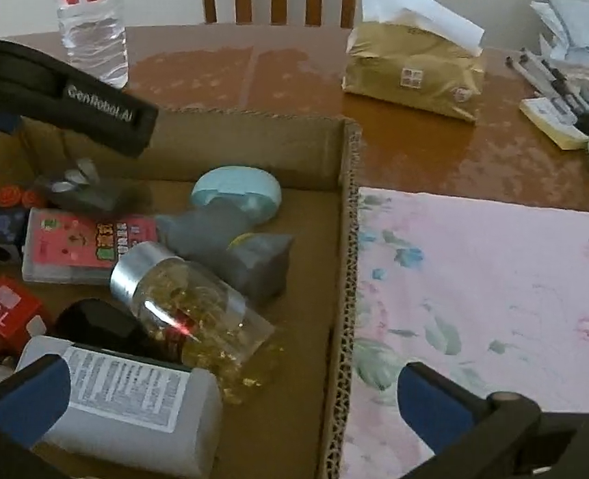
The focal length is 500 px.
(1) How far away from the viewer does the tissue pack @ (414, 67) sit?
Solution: 433 millimetres
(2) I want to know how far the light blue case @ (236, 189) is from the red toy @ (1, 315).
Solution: 164 millimetres
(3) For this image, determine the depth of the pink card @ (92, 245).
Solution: 281 millimetres
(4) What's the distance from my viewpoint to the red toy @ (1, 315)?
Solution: 239 millimetres
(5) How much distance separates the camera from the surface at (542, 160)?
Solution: 423 millimetres
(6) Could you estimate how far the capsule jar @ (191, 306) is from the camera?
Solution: 235 millimetres
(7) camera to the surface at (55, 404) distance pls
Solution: 112 millimetres
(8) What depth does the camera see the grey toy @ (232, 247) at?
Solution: 266 millimetres
